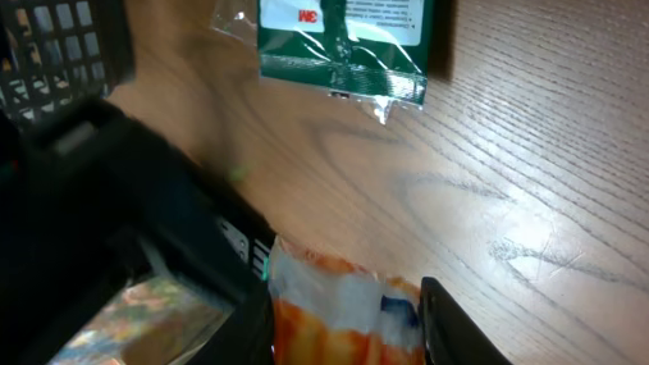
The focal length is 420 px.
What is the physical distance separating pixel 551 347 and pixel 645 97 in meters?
0.20

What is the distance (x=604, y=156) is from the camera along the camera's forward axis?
23.2cm

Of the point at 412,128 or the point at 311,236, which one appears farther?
the point at 311,236

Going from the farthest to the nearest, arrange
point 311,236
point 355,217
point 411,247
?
point 311,236
point 355,217
point 411,247

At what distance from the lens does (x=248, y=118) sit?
17.56 inches

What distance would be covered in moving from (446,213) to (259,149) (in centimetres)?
22.1

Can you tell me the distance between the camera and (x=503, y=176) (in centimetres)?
27.8

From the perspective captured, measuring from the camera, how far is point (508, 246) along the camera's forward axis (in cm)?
29.9

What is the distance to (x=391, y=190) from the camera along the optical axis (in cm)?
35.2

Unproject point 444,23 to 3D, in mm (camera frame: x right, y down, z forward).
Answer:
(78, -104, 263)

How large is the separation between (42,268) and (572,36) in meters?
0.26

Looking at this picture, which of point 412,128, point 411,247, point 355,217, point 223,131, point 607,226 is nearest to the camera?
point 607,226

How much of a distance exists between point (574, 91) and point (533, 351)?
0.679 feet

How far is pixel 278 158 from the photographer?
1.440 feet

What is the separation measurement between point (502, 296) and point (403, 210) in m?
0.10

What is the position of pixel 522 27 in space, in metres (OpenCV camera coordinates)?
(0.116, -0.091, 0.233)

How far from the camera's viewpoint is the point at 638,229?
0.24 metres

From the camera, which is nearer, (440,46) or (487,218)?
(440,46)

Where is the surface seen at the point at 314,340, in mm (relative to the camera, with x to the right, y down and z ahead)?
(-2, 29, 79)

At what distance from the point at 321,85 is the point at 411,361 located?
0.821ft

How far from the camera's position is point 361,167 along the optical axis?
36.4 centimetres

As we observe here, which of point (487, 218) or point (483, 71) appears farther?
point (487, 218)

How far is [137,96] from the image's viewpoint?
604 mm
